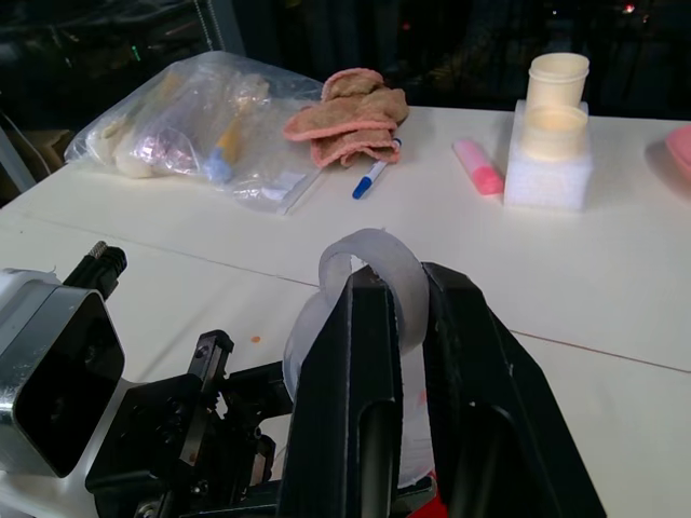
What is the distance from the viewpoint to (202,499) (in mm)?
134

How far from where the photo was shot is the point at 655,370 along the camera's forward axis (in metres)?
0.299

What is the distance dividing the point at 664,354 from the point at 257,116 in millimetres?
558

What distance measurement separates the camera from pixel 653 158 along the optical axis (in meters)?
0.484

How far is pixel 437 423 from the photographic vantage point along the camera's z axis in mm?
71

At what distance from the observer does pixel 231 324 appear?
0.381 meters

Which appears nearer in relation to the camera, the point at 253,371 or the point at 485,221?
the point at 253,371

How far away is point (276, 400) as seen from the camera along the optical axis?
171 mm

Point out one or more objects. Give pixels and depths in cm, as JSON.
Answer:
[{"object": "plunger", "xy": [371, 259], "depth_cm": 8.6}]

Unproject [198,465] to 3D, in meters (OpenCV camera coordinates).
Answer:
(-0.045, 0.066, 0.135)

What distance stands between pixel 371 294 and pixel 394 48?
1.086m

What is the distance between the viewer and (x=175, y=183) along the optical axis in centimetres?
57.6

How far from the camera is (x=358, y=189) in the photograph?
499 millimetres

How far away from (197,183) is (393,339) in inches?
21.63

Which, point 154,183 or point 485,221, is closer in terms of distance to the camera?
point 485,221

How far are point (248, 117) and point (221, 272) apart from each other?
0.976 ft

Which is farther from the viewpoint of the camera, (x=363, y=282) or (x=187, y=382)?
(x=187, y=382)

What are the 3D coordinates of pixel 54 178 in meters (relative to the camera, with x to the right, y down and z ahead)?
(-0.435, -0.121, 0.645)
